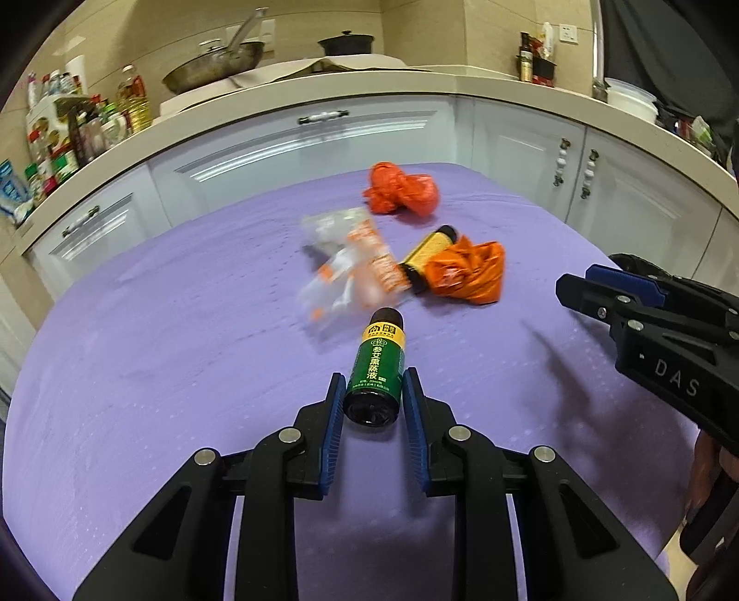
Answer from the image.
the small green bottle at column 373, row 391 aperture needed: 22 millimeters
the small green bottle at column 373, row 391 distance from viewpoint: 108 millimeters
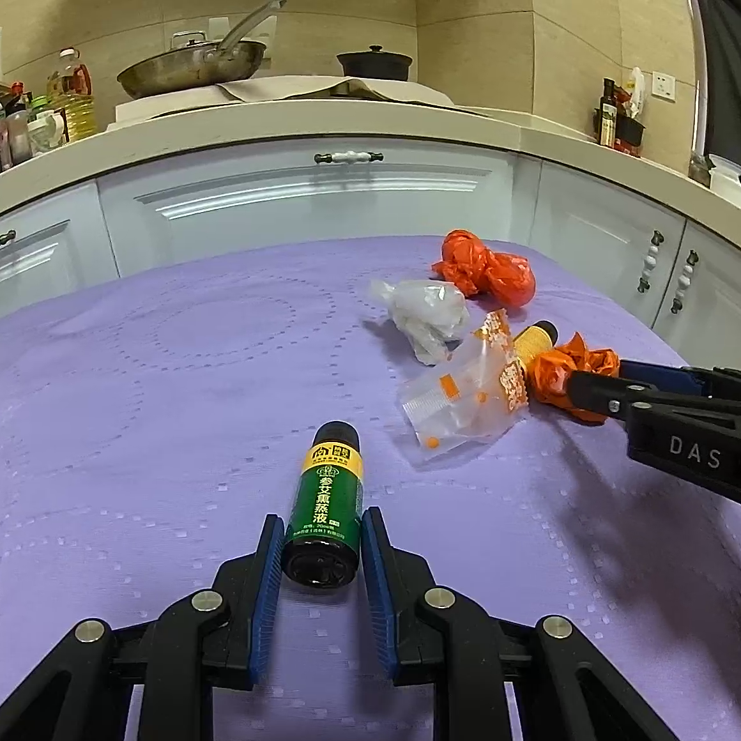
the small green bottle at column 321, row 540 distance from viewpoint: 108 millimeters
